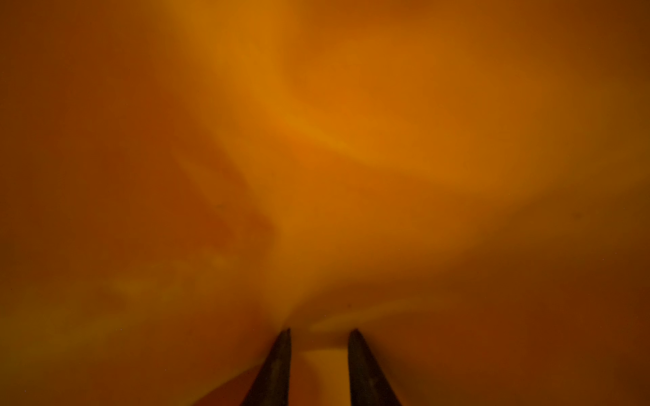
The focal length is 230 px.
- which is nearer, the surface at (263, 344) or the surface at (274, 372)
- the surface at (274, 372)
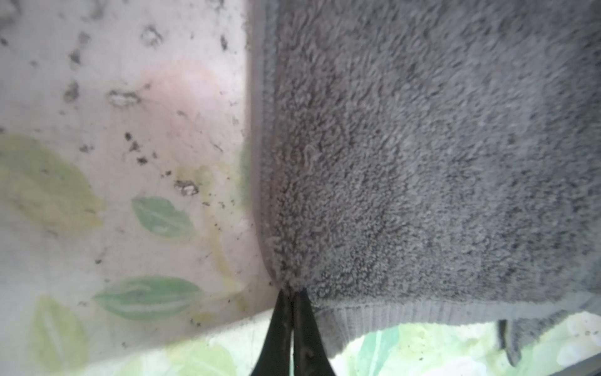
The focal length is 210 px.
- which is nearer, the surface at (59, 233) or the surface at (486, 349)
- the surface at (59, 233)
